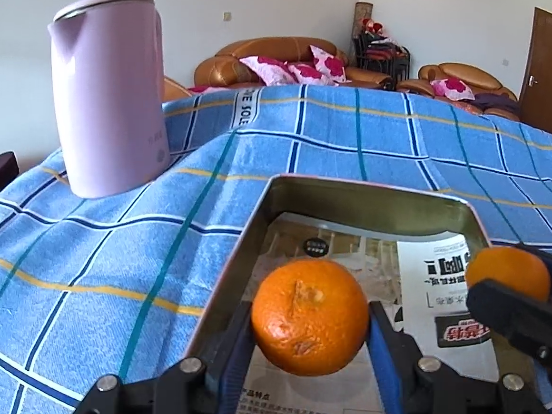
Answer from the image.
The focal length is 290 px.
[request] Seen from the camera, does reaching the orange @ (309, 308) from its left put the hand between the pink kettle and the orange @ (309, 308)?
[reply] yes
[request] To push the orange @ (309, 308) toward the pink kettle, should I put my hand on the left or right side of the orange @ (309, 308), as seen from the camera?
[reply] right
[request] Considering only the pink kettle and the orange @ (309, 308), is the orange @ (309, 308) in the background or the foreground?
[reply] the foreground
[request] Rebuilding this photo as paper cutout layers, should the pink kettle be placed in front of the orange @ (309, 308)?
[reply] no
